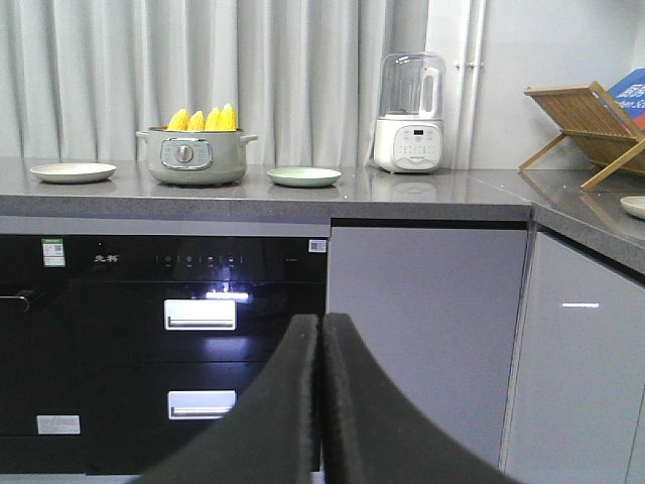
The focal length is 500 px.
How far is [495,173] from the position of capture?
5.360ft

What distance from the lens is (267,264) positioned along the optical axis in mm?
1124

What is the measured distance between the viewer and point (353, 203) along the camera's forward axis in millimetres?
1132

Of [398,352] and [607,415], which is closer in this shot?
[607,415]

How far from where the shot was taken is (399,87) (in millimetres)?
1633

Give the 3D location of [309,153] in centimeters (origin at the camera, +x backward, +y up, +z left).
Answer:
(-173.9, 25.3, 4.6)

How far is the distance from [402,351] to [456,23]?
1.100 metres

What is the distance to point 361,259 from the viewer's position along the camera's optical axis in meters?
1.169

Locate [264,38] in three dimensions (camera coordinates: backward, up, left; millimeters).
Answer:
(-1625, 607, 190)

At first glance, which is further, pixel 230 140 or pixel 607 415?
pixel 230 140

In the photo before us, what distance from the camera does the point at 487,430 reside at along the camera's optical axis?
129.9cm

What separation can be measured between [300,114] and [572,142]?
0.949m

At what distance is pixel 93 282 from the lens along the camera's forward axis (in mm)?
1122

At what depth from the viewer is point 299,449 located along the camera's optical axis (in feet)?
0.219

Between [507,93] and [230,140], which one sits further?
[507,93]

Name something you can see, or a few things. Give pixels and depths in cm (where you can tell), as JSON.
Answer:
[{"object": "wooden rack", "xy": [589, 126], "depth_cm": 148.1}, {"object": "pot", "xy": [194, 153], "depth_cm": 118.3}, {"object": "corn", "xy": [199, 120], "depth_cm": 136.3}, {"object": "white blender", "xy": [409, 112], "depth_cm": 161.1}, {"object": "green plate", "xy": [304, 176]}]

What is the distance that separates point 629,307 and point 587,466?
33.7 centimetres

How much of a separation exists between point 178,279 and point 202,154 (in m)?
0.299
